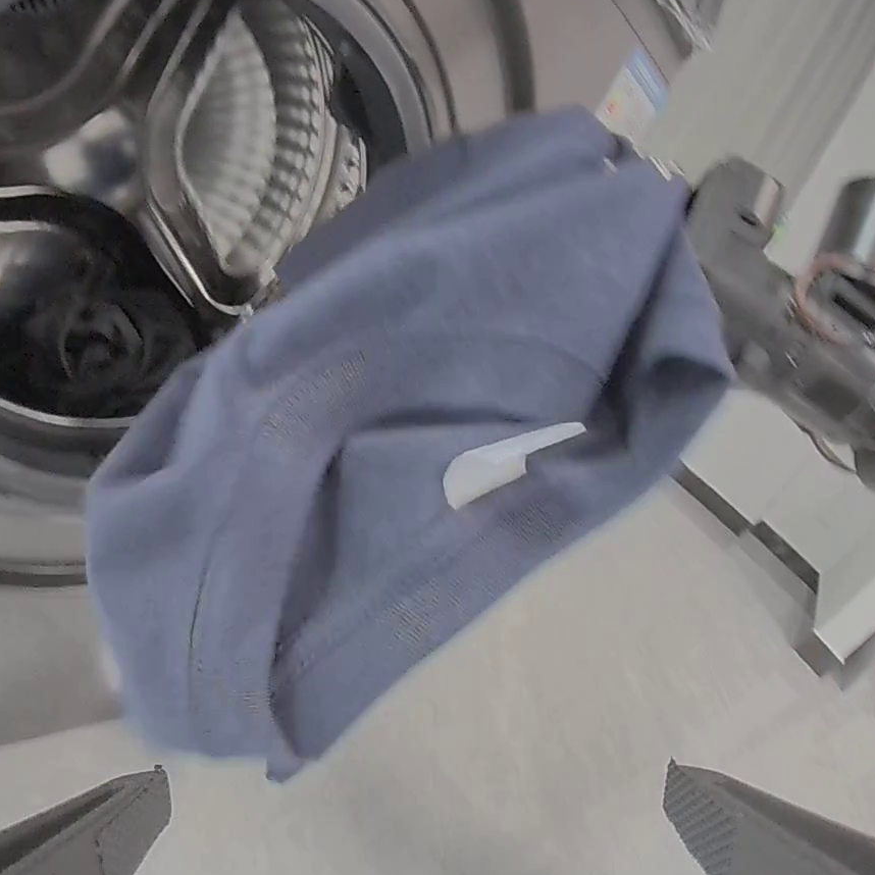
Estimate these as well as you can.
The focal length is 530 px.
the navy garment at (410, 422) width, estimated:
10.0 cm
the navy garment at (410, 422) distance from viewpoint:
14.8 cm
